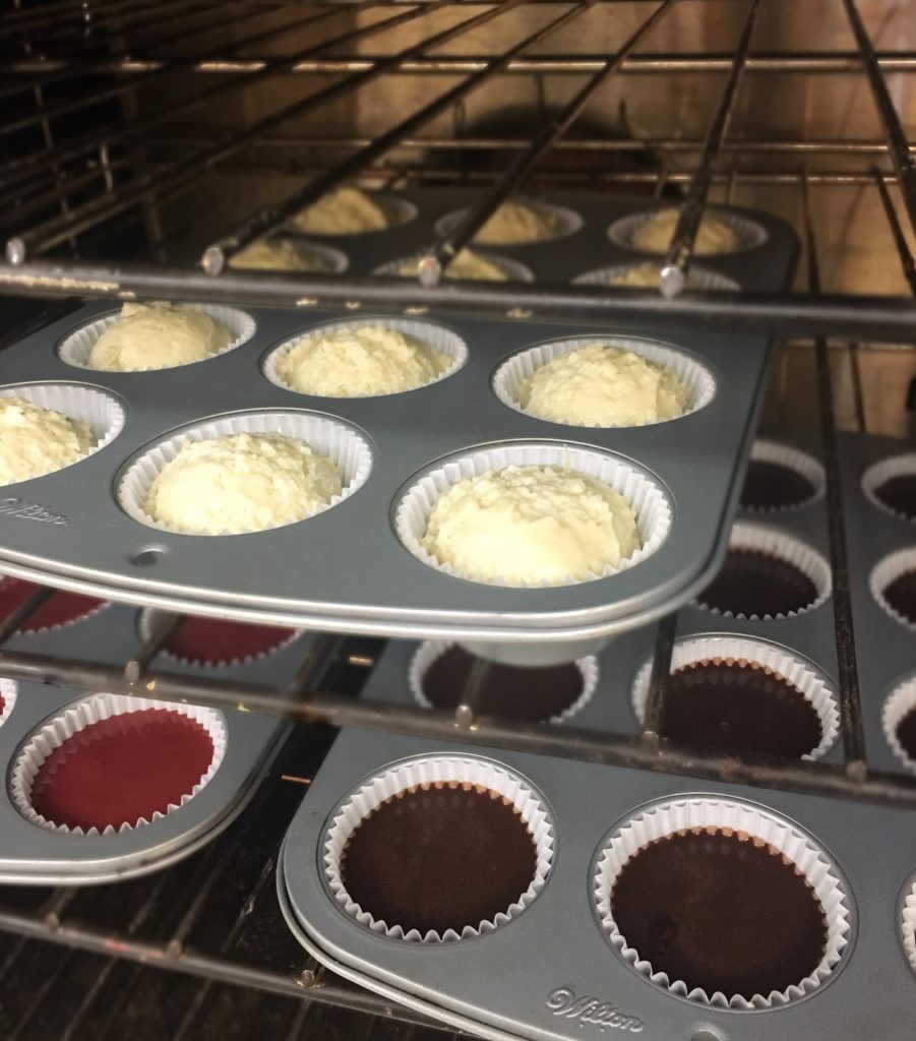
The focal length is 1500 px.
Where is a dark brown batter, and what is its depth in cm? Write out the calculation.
Position in the image: (720, 914)
Edge pixels: (617, 878), (823, 947)
Apparent size = sqrt((823 - 617)^2 + (947 - 878)^2) = 217 px
Real size: about 5.8 cm
Distance from the camera = focal length * real size / apparent size = 1500 * 5.8 / 217 = 40.1 cm
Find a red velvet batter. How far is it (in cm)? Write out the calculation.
Position in the image: (123, 770)
Edge pixels: (32, 803), (210, 738)
Apparent size = sqrt((210 - 32)^2 + (803 - 738)^2) = 189 px
Real size: about 5.7 cm
Distance from the camera = focal length * real size / apparent size = 1500 * 5.7 / 189 = 45.2 cm
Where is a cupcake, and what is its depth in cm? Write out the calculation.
Position in the image: (439, 850)
Edge pixels: (324, 868), (552, 833)
Apparent size = sqrt((552 - 324)^2 + (868 - 833)^2) = 231 px
Real size: about 6.4 cm
Distance from the camera = focal length * real size / apparent size = 1500 * 6.4 / 231 = 41.6 cm
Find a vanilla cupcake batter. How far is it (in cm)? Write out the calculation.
Position in the image: (531, 526)
Edge pixels: (427, 526), (635, 526)
Apparent size = 635 - 427 = 208 px
Real size: about 5.3 cm
Distance from the camera = focal length * real size / apparent size = 1500 * 5.3 / 208 = 38.2 cm
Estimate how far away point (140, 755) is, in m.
0.460
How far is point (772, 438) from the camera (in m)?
0.550
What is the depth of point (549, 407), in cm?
43.4
